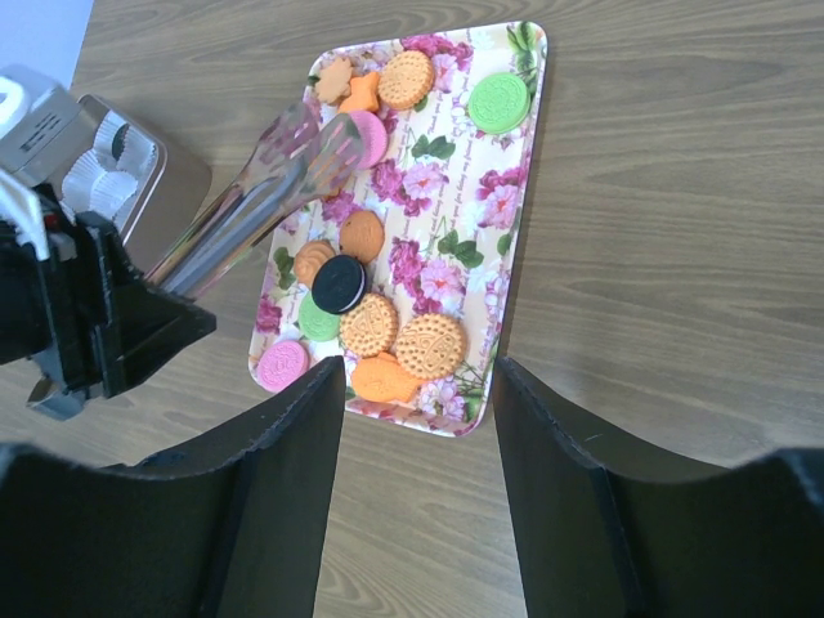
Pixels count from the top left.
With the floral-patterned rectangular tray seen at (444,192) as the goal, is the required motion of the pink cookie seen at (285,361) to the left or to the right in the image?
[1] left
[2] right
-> 2
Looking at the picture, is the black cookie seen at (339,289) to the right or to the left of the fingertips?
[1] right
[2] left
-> 2
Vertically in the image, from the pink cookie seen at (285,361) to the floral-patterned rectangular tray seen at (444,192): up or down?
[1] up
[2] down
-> 1
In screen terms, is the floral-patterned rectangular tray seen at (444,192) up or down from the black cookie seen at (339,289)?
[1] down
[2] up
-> 2
